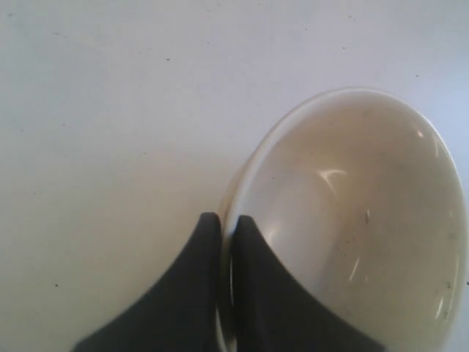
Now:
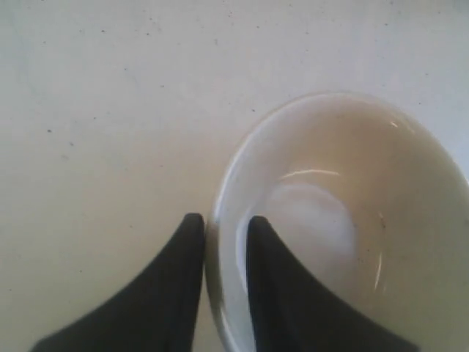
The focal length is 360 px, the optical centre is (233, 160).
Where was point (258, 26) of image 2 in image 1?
out of view
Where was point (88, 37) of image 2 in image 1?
out of view
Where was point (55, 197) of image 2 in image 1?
out of view
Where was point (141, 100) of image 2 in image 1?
[28, 57]
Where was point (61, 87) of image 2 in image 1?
out of view
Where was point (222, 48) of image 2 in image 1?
out of view
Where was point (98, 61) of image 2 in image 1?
out of view
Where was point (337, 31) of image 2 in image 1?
out of view
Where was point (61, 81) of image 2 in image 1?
out of view
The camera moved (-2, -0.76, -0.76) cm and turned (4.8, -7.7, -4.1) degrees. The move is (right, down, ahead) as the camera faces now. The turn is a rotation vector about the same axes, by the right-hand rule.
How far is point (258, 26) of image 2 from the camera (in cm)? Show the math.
Same point in image 1: out of view, so can't triangulate
Depth by eye: about 22.2 cm
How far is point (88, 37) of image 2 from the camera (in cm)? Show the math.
Same point in image 1: out of view, so can't triangulate
Depth by eye: about 20.2 cm
